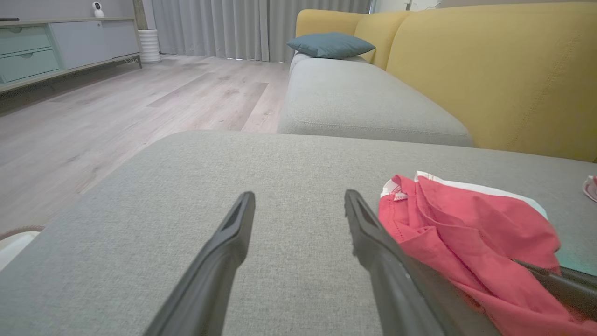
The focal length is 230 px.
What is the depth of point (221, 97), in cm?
180.8
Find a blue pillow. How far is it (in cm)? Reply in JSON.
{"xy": [330, 45], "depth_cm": 152.3}
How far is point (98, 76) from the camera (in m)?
2.14
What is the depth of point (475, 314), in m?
0.18
